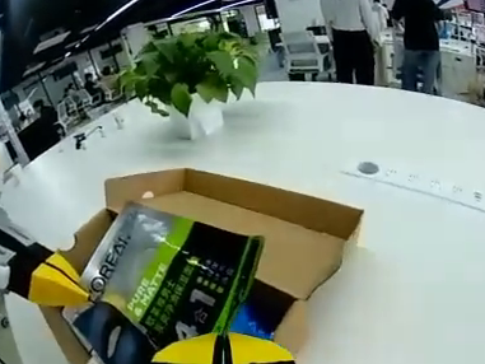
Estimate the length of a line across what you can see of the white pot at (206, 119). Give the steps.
Actual span: about 14.6 cm
Edges: (173, 126), (222, 107)
Span in pixels = sqrt((222 - 173)^2 + (126 - 107)^2) = 53 px
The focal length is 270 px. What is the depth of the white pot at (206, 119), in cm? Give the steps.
Depth = focal length * actual span / span in pixels = 270 * 14.6 / 53 = 74.4 cm
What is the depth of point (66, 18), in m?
3.651
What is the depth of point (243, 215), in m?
0.362
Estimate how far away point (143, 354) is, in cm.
14.9
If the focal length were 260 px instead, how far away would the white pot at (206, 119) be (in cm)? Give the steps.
Depth = focal length * actual span / span in pixels = 260 * 14.6 / 53 = 71.6 cm
